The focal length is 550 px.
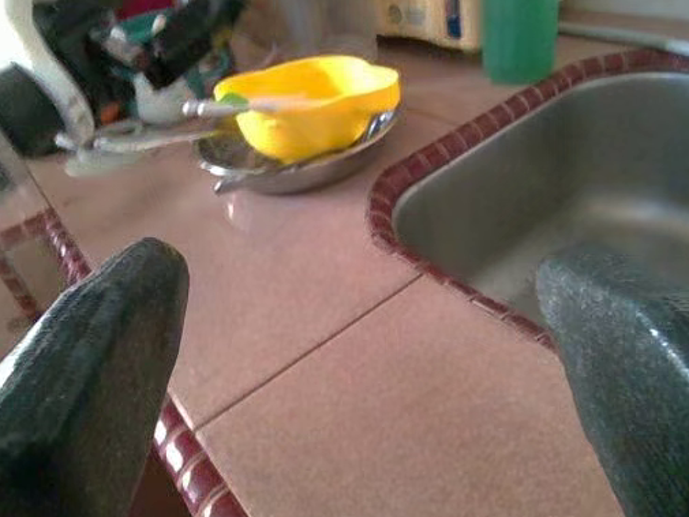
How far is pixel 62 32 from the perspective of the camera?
245 millimetres

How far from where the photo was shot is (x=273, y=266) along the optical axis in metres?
0.331

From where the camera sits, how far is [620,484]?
0.081 meters

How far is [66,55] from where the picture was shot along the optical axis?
0.247 m

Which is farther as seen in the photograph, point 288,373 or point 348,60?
point 348,60

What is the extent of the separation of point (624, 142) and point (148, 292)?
51.7 cm

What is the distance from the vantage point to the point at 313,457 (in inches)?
8.97

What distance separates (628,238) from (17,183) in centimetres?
50.2

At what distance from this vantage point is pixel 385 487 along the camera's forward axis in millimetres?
213

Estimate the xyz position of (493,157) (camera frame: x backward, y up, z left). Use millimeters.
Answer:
(-444, 82, -120)

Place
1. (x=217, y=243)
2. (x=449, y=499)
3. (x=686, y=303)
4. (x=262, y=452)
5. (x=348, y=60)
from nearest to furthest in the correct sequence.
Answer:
(x=686, y=303) < (x=449, y=499) < (x=262, y=452) < (x=217, y=243) < (x=348, y=60)

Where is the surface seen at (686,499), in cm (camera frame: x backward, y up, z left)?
(-6.7, -2.8, -4.0)

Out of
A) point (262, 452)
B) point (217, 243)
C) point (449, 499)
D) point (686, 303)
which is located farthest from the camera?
point (217, 243)

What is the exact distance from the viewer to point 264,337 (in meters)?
0.287

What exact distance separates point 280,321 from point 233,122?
0.213m

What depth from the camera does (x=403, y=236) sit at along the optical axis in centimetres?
37.9

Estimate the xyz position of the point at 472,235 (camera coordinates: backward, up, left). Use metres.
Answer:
(-0.462, 0.020, -0.106)

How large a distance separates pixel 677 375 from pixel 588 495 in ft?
0.510

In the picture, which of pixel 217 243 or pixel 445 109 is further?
pixel 445 109

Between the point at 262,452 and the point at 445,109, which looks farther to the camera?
the point at 445,109

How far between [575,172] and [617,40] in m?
0.126

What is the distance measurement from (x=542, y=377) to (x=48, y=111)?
247 millimetres

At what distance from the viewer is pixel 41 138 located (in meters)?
0.238
